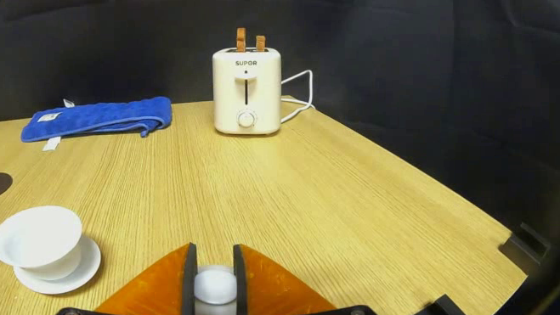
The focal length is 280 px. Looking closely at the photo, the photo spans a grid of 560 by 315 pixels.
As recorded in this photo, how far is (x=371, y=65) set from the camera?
0.735 meters

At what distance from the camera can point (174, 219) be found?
0.278 metres

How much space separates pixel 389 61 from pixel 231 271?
0.768 metres

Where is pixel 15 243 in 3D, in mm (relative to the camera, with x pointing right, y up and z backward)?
(-204, -92, -132)

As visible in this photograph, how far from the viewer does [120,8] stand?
0.490m

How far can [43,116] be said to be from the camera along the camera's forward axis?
0.477 meters

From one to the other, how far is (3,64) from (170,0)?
52.8 centimetres

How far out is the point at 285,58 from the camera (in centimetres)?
73.5

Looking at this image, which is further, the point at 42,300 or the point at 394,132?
the point at 394,132

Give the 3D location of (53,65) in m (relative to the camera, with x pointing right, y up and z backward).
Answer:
(-0.575, 0.267, -0.488)

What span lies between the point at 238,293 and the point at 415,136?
0.772m

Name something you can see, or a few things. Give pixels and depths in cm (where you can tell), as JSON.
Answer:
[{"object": "table", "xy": [260, 199], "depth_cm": 33.0}, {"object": "toaster", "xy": [246, 92], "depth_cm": 48.3}, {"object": "towel", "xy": [95, 119], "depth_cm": 48.4}, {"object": "white cord", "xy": [310, 100]}, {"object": "white teacup lid", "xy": [215, 286], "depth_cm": 11.2}]

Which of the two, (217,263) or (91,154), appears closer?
(217,263)

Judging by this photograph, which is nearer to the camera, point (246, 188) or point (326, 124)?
point (246, 188)

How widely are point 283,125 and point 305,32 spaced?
1.132ft

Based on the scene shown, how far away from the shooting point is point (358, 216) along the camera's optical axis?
1.001ft

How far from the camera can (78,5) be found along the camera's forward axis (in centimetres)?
43.5

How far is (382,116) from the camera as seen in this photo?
77.5cm
